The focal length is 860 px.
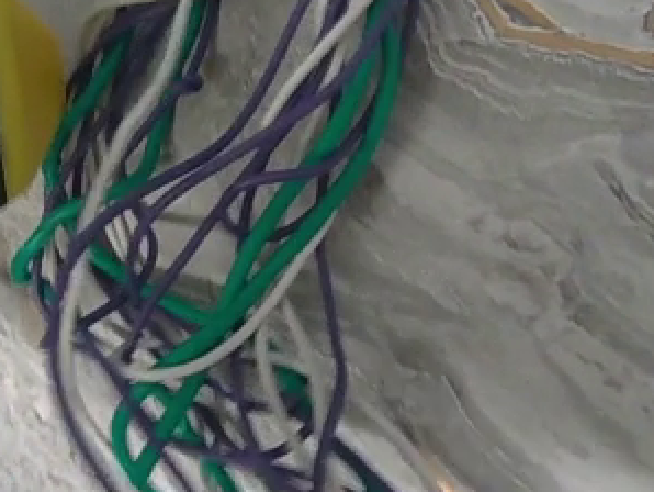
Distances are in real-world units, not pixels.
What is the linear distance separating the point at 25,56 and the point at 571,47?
8.9cm

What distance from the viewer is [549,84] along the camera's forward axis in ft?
0.467

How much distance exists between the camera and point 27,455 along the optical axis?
184 mm

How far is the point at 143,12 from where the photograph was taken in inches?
6.67

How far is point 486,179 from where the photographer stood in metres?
0.146

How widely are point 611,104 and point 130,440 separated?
0.110 metres

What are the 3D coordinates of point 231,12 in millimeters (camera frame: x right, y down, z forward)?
(-18, -45, 167)

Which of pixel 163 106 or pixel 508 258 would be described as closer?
pixel 508 258

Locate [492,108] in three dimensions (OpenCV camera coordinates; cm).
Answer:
(2.8, -2.3, 14.6)

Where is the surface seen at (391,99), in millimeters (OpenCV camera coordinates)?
(11, -25, 148)

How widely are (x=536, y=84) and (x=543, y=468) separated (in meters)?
0.064

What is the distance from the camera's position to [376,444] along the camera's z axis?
0.152m

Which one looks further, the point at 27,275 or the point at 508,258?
the point at 27,275

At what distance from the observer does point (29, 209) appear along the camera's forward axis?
0.186 m

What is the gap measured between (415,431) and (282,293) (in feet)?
0.112

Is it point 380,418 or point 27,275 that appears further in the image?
point 27,275

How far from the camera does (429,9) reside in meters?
0.151

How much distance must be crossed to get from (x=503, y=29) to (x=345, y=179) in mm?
37

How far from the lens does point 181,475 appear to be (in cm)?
16.8

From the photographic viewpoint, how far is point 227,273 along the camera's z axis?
16.5 centimetres
